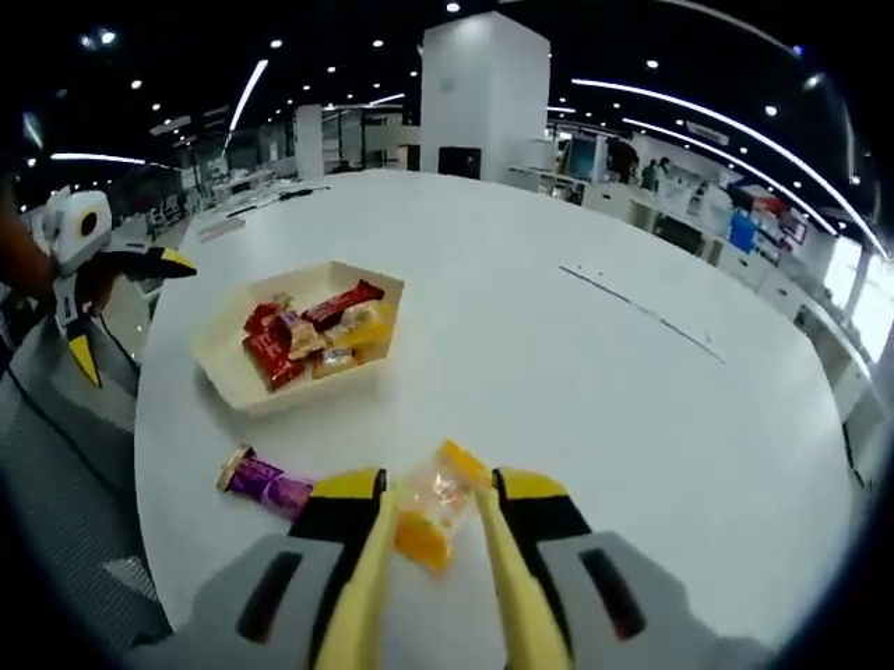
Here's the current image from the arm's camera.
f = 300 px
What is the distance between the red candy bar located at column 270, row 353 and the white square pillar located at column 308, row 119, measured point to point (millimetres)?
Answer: about 6668 mm
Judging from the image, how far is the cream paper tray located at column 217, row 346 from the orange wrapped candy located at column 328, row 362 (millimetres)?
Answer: about 134 mm
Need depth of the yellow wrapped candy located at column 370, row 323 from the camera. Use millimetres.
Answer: about 232 mm
